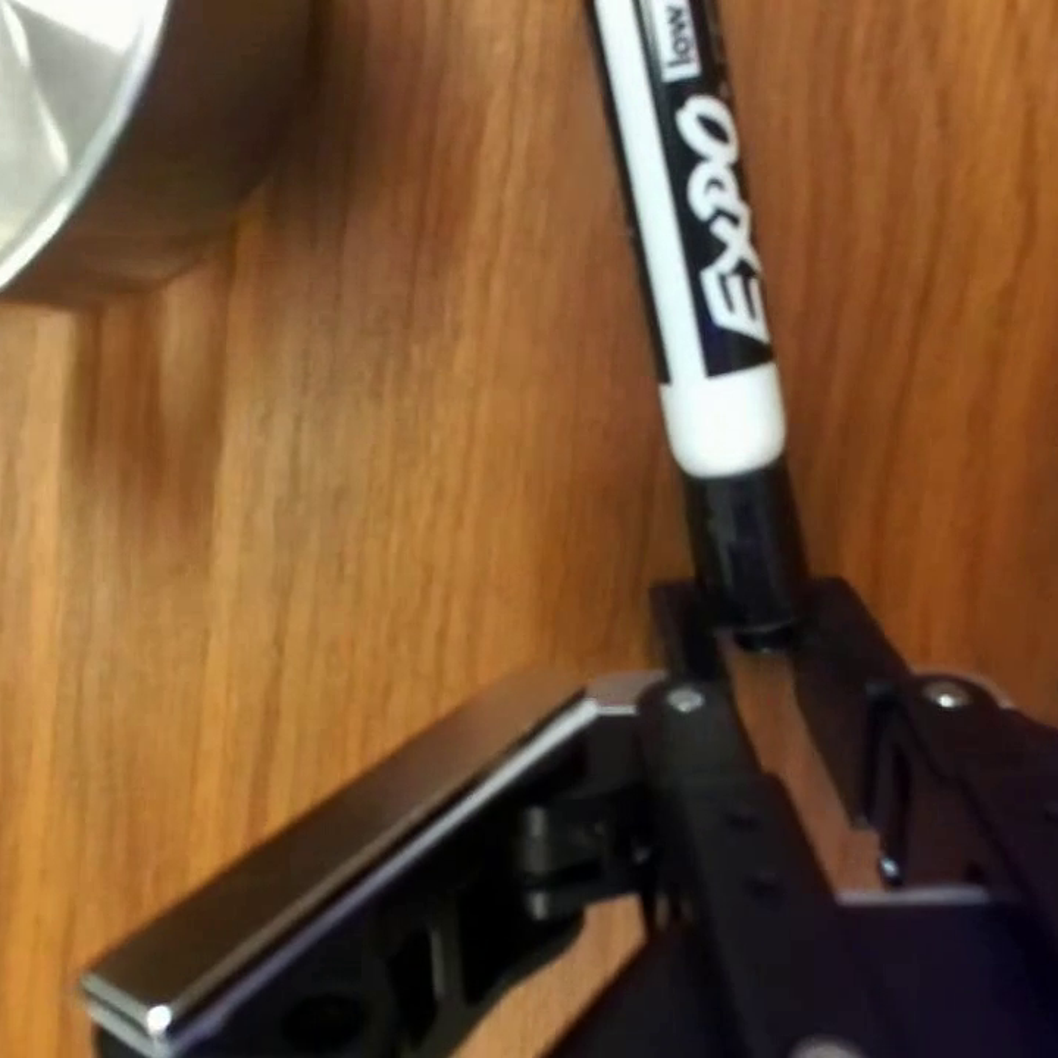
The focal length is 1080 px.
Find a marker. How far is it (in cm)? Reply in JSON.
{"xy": [732, 406], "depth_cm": 14.4}
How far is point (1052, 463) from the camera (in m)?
0.17
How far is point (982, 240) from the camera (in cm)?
15.9
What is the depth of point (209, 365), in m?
0.16
